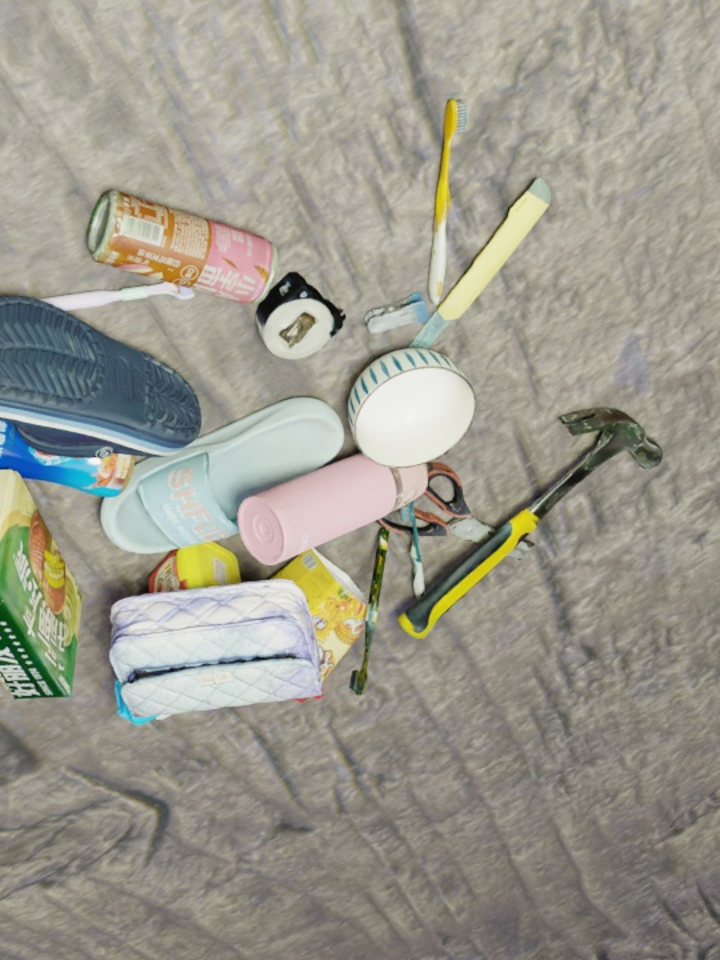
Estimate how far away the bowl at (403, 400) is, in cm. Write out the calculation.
Edges: (347, 407), (475, 407)
Real size across the view ~ 11.9 cm
Apparent size = 475 - 347 = 128 px
Focal length ~ 1220 px
Distance from the camera = focal length * real size / apparent size = 1220 * 11.9 / 128 = 113.4 cm
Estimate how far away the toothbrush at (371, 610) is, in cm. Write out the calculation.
Edges: (387, 529), (356, 694)
Real size across the view ~ 16.9 cm
Apparent size = sqrt((387 - 356)**2 + (694 - 529)**2) = 168 px
Distance from the camera = focal length * real size / apparent size = 1220 * 16.9 / 168 = 122.7 cm
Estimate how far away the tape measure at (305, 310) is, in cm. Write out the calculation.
Edges: (265, 295), (324, 346)
Real size across the view ~ 6.9 cm
Apparent size = sqrt((324 - 265)**2 + (346 - 295)**2) = 78 px
Distance from the camera = focal length * real size / apparent size = 1220 * 6.9 / 78 = 107.9 cm
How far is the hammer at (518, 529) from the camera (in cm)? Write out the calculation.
Edges: (398, 618), (647, 434)
Real size across the view ~ 32.4 cm
Apparent size = sqrt((647 - 398)**2 + (618 - 434)**2) = 310 px
Distance from the camera = focal length * real size / apparent size = 1220 * 32.4 / 310 = 127.5 cm
